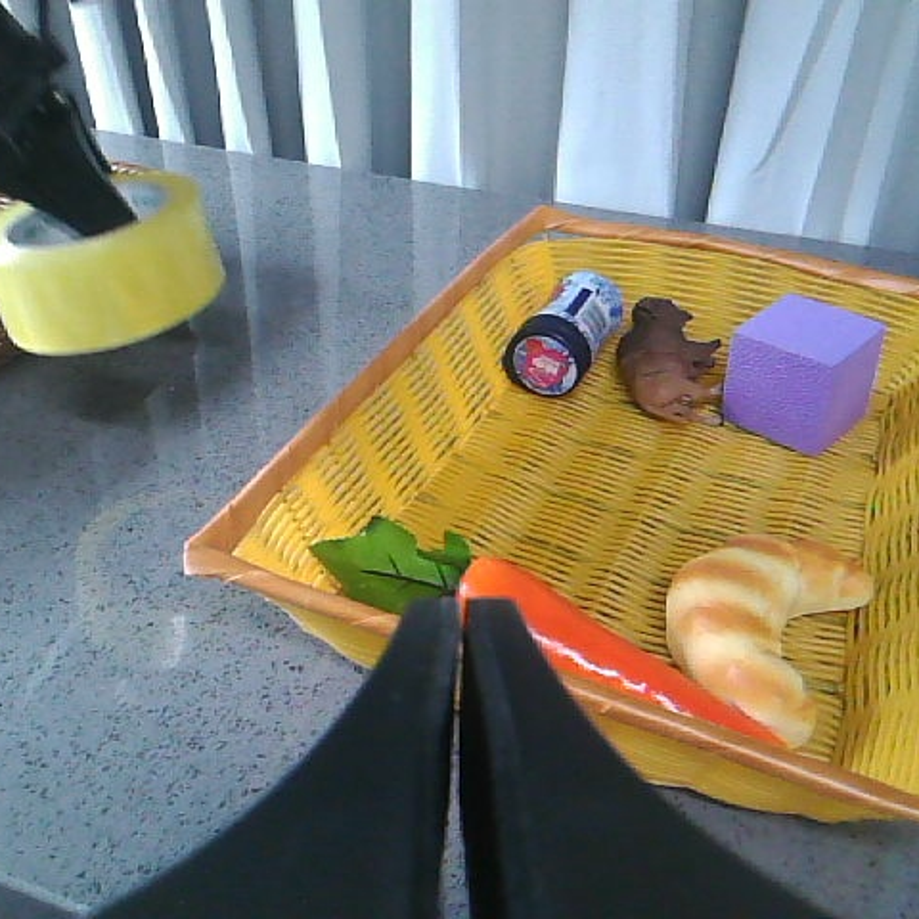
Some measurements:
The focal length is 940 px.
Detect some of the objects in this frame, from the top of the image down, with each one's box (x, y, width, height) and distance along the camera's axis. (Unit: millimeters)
1. purple cube: [724, 295, 161, 161]; 508 mm
2. brown toy animal: [616, 297, 104, 128]; 560 mm
3. croissant: [666, 534, 207, 213]; 385 mm
4. orange toy carrot: [458, 557, 325, 190]; 371 mm

